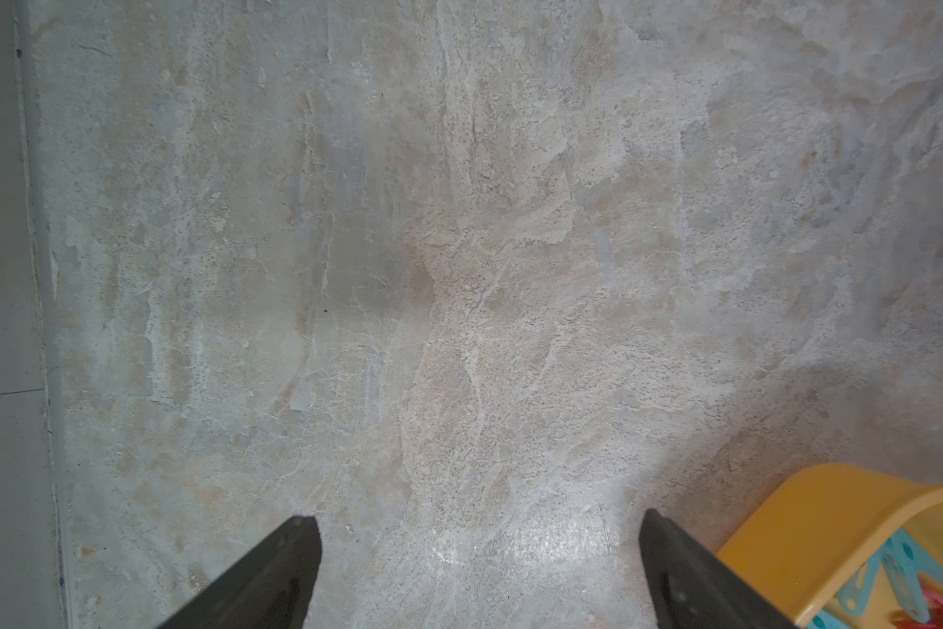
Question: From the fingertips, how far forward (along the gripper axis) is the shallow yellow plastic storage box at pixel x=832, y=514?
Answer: Approx. 1.9 inches

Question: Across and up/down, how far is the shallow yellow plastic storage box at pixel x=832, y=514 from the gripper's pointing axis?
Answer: Right: 6.5 inches, down: 2.4 inches

